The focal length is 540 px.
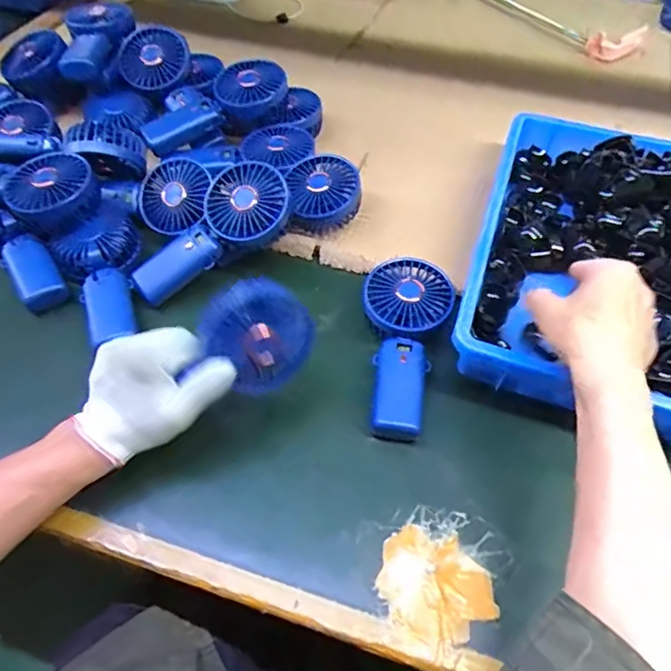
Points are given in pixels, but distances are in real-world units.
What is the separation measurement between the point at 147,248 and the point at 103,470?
26.7 centimetres

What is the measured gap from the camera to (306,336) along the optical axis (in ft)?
1.461

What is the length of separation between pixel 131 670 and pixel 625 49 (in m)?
1.030

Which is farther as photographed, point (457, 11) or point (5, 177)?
point (457, 11)

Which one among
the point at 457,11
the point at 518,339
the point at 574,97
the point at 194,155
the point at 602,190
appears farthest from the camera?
the point at 457,11

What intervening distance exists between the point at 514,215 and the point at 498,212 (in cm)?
4.3

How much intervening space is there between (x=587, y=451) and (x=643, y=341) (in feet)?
0.349

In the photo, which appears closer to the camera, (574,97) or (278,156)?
(278,156)

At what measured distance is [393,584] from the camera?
406mm

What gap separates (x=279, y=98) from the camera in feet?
2.126

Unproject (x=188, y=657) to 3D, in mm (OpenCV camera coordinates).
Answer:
(-114, 249, 418)

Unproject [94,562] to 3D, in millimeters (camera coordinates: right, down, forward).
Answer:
(-215, 203, 485)

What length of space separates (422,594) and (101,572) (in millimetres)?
292

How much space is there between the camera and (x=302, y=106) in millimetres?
679

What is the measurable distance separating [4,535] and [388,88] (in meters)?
0.758

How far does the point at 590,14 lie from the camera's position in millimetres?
985

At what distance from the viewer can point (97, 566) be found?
487 millimetres

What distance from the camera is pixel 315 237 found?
2.015 ft

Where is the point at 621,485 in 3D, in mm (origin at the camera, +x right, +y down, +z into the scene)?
(162, 85, 308)

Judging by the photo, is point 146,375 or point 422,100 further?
point 422,100

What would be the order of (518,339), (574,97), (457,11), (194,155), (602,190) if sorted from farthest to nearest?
(457,11) > (574,97) > (194,155) > (602,190) > (518,339)

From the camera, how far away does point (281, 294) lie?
0.419 meters

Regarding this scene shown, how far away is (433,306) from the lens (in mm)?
525
